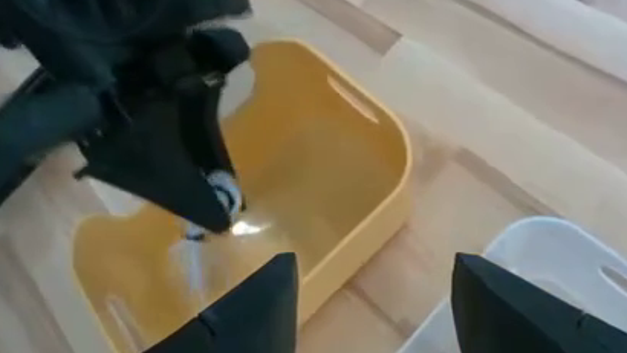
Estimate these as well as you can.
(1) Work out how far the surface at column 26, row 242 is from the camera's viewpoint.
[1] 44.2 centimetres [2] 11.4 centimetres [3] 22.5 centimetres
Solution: 1
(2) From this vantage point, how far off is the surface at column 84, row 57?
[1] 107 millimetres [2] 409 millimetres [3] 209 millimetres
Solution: 3
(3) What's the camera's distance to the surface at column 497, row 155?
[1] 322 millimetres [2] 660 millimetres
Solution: 1
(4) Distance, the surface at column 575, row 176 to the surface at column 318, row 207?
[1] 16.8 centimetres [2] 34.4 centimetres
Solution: 1
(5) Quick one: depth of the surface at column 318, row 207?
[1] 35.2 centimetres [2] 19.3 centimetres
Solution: 1
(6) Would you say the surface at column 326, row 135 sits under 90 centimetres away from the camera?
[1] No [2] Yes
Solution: 2
